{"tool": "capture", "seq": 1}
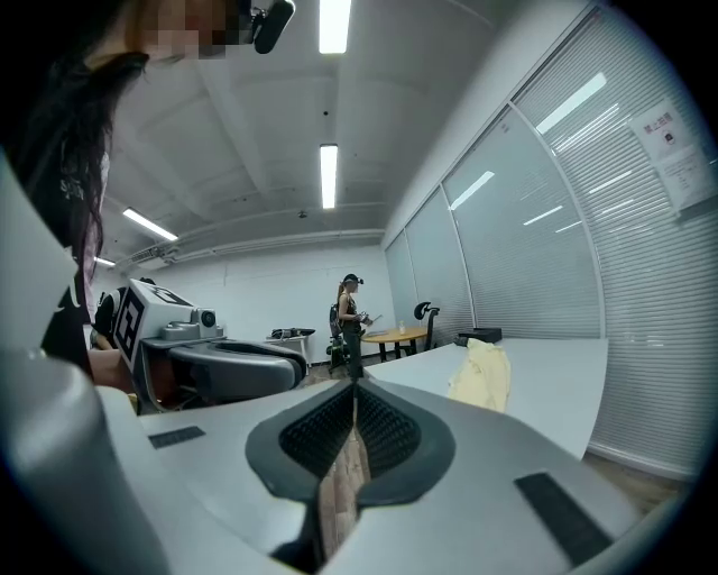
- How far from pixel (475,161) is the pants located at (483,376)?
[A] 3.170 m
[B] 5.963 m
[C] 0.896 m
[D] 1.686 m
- D
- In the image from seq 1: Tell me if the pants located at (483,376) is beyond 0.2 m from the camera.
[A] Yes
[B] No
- A
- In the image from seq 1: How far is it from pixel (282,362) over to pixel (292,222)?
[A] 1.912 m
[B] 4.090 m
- B
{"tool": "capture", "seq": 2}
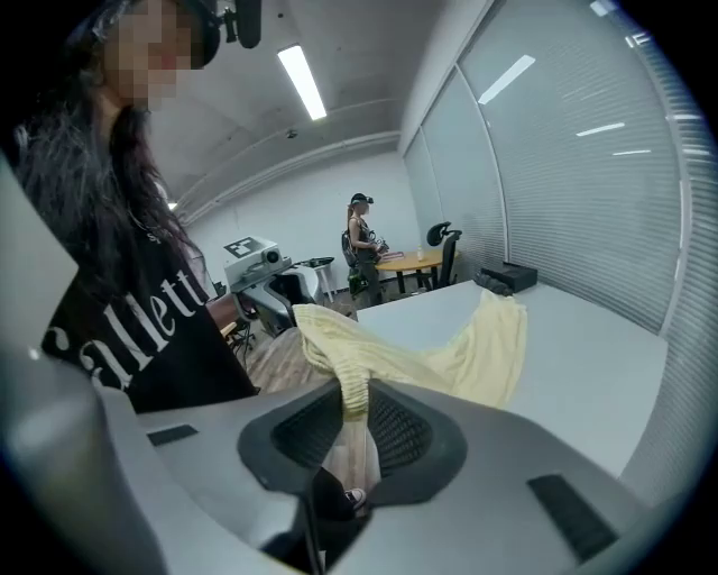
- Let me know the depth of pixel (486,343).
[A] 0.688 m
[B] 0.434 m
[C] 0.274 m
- B
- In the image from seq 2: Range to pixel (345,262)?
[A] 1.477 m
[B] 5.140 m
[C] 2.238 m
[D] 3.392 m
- D
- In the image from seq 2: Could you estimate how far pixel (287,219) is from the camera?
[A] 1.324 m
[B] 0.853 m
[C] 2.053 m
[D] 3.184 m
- D
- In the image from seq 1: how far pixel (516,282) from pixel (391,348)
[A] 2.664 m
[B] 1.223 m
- A
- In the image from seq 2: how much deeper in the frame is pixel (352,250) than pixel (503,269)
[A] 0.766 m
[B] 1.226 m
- B
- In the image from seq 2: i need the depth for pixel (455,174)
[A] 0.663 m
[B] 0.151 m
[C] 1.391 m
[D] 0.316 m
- C
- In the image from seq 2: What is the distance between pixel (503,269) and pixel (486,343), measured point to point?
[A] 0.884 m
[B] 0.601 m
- B
